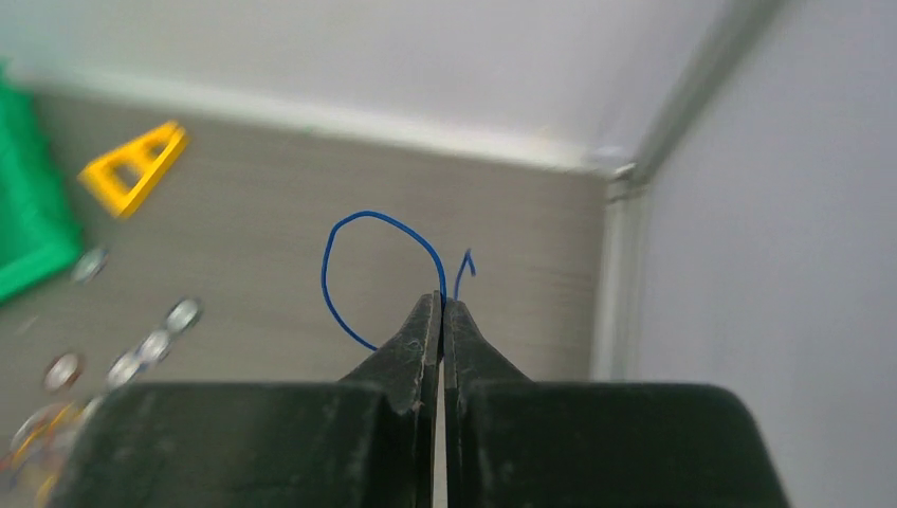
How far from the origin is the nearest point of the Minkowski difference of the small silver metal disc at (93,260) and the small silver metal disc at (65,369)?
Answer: 9.1 cm
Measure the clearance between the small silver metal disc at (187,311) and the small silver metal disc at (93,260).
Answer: 12.0 cm
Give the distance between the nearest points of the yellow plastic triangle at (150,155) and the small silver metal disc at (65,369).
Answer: 17.7 cm
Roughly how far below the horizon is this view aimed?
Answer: 69 degrees
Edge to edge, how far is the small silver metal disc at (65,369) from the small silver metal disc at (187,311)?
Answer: 10.0 cm
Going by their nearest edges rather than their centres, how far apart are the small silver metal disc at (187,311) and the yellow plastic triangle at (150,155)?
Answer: 14.6 cm
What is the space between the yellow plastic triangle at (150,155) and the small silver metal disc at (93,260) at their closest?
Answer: 4.4 cm
